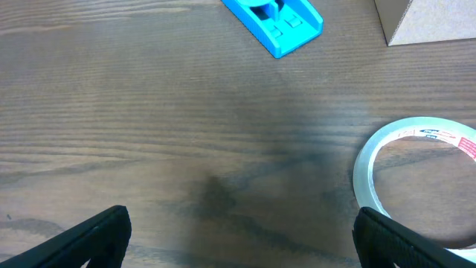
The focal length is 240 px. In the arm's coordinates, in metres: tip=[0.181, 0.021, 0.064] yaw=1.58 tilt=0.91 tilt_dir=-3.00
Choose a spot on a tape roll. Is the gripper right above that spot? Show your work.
Tape roll: pixel (433, 127)
Spot straight below the gripper: (256, 231)
Error right in the picture ≈ 0.125 m
Error up in the picture ≈ 0.065 m
Picture right, in the arm's axes = (cos(yaw), sin(yaw)) = (cos(1.58), sin(1.58)) = (-0.009, 1.000)
Picture up, in the arm's axes = (-sin(yaw), cos(yaw)) = (-1.000, -0.009)
Move = error right × picture right + error up × picture up = 0.125 × (-0.009, 1.000) + 0.065 × (-1.000, -0.009) = (-0.066, 0.124) m
Target = tip + move = (0.181, 0.021) + (-0.066, 0.124) = (0.115, 0.145) m
Length of the move = √((-0.066)² + 0.124²) = 0.140 m
Lined up (within 0.02 m)? 0.140 ≥ 0.02, so no
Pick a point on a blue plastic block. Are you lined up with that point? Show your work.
Blue plastic block: pixel (285, 21)
Spot straight below the gripper: (256, 231)
Error right in the picture ≈ 0.032 m
Error up in the picture ≈ 0.183 m
Picture right, in the arm's axes = (cos(yaw), sin(yaw)) = (cos(1.58), sin(1.58)) = (-0.009, 1.000)
Picture up, in the arm's axes = (-sin(yaw), cos(yaw)) = (-1.000, -0.009)
Move = error right × picture right + error up × picture up = 0.032 × (-0.009, 1.000) + 0.183 × (-1.000, -0.009) = (-0.183, 0.030) m
Target = tip + move = (0.181, 0.021) + (-0.183, 0.030) = (-0.002, 0.051) m
Length of the move = √((-0.183)² + 0.030²) = 0.185 m
Lined up (within 0.02 m)? 0.185 ≥ 0.02, so no
